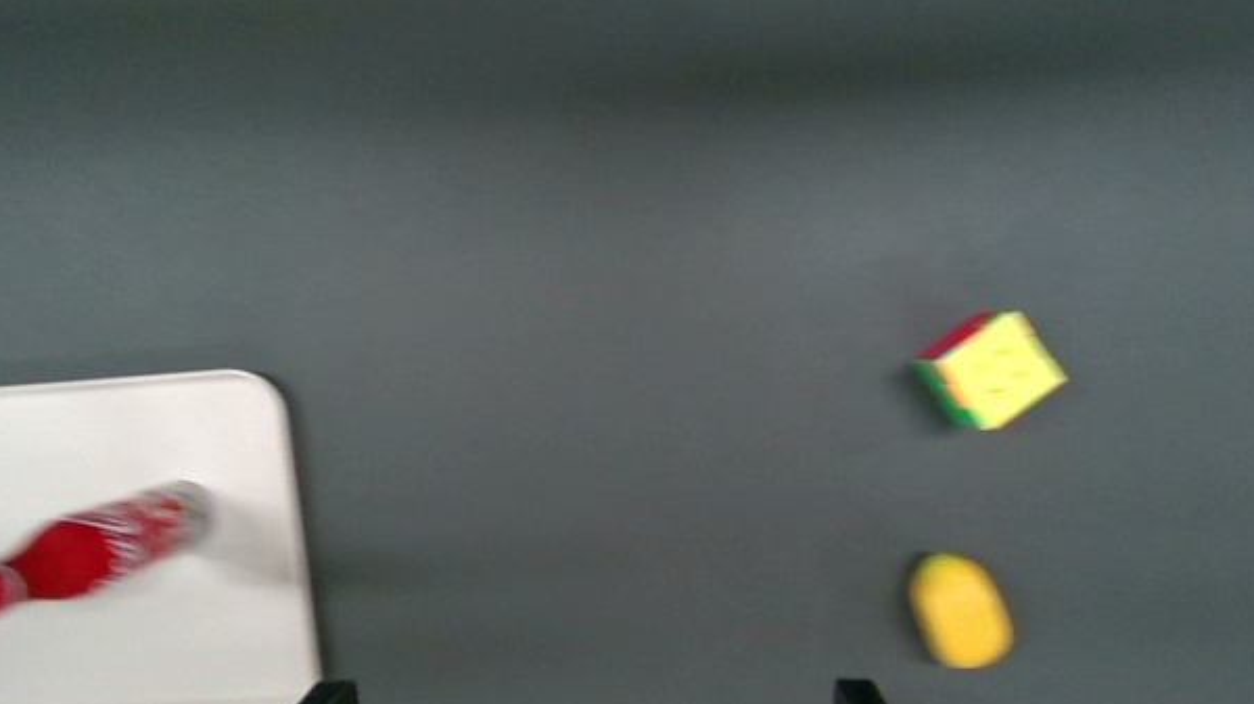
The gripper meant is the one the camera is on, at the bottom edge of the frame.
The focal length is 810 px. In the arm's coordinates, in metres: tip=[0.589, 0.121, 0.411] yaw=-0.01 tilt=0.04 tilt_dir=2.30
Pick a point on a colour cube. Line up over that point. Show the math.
Colour cube: at (989, 368)
Where the gripper would land: (644, 433)
Offset right in the picture: about 0.224 m
Offset up in the picture: about 0.045 m
Picture right, in the arm's axes = (cos(yaw), sin(yaw)) = (cos(-0.01), sin(-0.01)) = (1.000, -0.010)
Picture up, in the arm's axes = (-sin(yaw), cos(yaw)) = (0.010, 1.000)
Move = offset right * picture right + offset up * picture up = 0.224 * (1.000, -0.010) + 0.045 * (0.010, 1.000) = (0.224, 0.043) m
Goal = tip + move = (0.589, 0.121) + (0.224, 0.043) = (0.813, 0.164) m
Length of the move = sqrt(0.224^2 + 0.043^2) = 0.228 m
Lined up before the move (within 0.02 m)? 0.228 >= 0.02, so no
